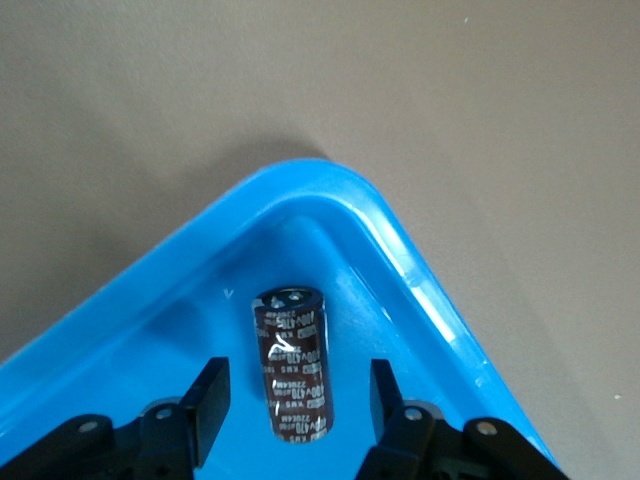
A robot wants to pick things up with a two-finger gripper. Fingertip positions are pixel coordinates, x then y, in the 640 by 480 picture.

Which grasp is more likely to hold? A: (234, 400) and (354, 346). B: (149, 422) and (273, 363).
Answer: A

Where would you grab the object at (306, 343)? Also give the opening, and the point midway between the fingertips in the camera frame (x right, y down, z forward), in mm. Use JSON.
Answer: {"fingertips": [[235, 365], [346, 345]], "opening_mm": 51, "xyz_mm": [-14, 50, 176]}

